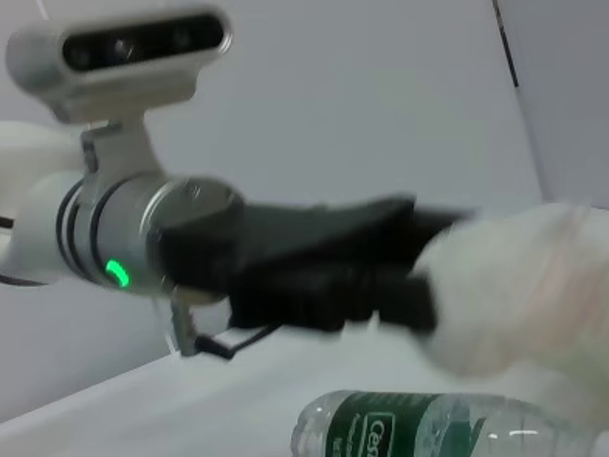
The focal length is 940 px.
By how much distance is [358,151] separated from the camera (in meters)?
0.92

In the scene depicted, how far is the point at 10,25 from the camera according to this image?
831mm

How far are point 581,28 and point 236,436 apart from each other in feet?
1.48

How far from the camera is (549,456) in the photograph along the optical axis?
0.41 m

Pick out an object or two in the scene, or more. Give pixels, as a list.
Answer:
- paper ball [519,282]

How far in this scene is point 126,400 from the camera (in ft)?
2.61

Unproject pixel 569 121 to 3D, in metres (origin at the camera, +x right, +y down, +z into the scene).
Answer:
(0.247, -0.100, 0.875)

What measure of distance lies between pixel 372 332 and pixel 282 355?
78mm

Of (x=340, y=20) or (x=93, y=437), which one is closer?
(x=93, y=437)

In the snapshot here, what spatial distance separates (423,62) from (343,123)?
3.89 inches

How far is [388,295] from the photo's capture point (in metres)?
0.35

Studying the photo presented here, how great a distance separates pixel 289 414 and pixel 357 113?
35.9 cm

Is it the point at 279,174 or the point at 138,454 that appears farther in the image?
the point at 279,174

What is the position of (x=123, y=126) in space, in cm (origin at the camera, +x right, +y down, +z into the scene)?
(-8.5, -4.8, 44.3)

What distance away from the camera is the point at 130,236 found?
41.3 cm

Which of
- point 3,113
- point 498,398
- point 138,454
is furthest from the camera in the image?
point 3,113

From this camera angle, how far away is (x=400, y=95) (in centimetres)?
91.6

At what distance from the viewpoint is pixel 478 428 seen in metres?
0.43
